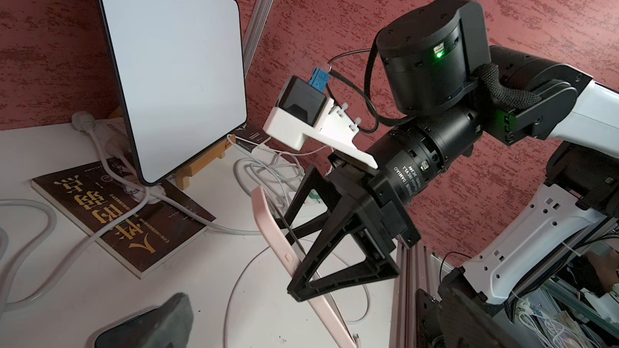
Operator: Lateral offset direction of the dark phone relative to the TCP: left or right? Answer in a sentence.
Robot: To line up with the dark phone, the gripper must shift left.
Operator: camera to the dark phone distance pls
Answer in a sentence.
Robot: The dark phone has a depth from the camera of 26.2 centimeters.
Operator: For alignment with the dark phone, how much vertical motion in the tool frame does the gripper need? Answer in a sentence.
Robot: From the hand camera's perspective, the dark phone is offset from the gripper centerline by 18.9 centimeters down.
